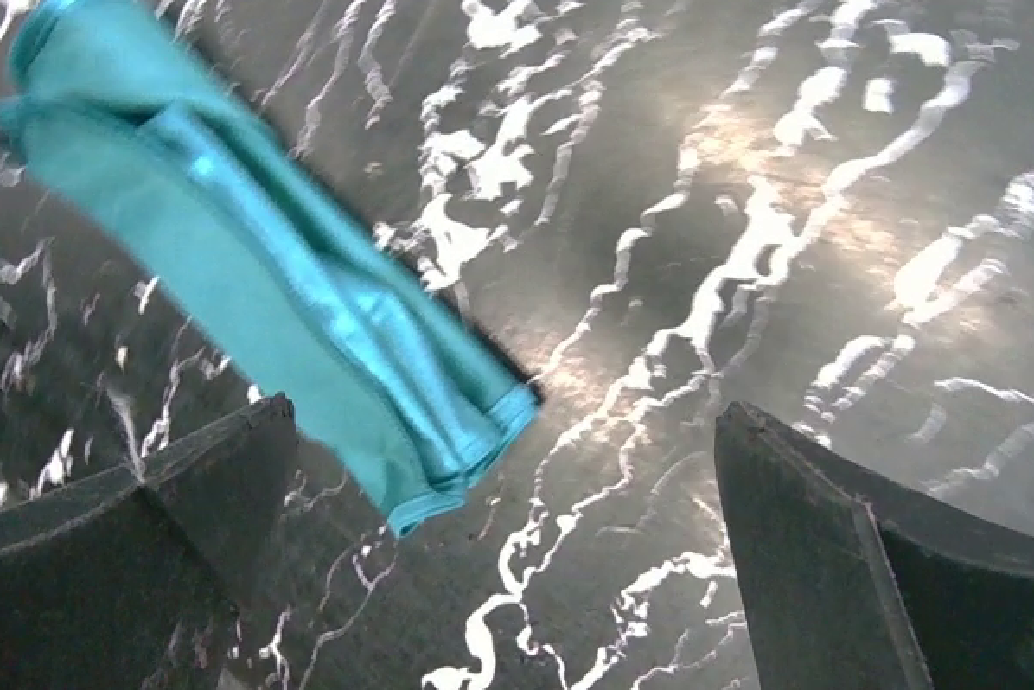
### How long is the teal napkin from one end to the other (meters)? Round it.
0.25 m end to end.

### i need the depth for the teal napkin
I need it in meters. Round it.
Its depth is about 0.30 m.

